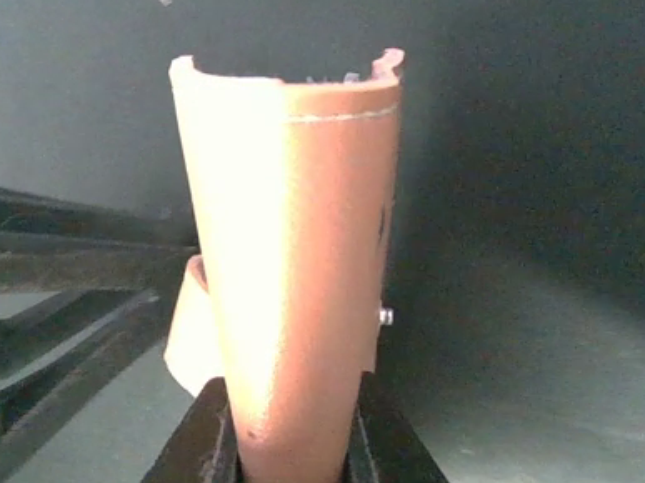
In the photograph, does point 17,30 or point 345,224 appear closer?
point 345,224

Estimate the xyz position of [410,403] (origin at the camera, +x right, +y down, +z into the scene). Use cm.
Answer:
(2.1, 3.9, 16.4)

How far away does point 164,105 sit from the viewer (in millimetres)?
203

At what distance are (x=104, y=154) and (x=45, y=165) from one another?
0.110ft

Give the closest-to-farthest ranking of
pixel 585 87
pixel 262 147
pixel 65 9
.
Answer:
pixel 262 147 < pixel 585 87 < pixel 65 9

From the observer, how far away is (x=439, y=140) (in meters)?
0.157

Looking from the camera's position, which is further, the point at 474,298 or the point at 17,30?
the point at 17,30

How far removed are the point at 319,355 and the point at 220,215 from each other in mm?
19

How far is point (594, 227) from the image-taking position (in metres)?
0.140

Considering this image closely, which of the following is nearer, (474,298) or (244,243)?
(244,243)

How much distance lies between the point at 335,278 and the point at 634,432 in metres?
0.098

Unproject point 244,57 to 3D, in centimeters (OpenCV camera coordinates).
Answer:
(-2.3, -5.4, 18.6)

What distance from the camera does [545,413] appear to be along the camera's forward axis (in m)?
0.148

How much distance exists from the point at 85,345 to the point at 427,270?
0.085 metres

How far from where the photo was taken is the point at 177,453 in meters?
0.069

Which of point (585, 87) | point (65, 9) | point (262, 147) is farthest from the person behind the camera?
point (65, 9)

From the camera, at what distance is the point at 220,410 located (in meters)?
0.079

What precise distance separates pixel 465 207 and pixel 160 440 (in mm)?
124

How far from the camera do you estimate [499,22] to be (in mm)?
147

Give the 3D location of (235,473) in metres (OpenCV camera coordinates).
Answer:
(-0.010, 0.027, 0.077)

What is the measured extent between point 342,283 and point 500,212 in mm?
89

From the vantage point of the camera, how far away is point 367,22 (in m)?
0.164

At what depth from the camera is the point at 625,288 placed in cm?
13.8
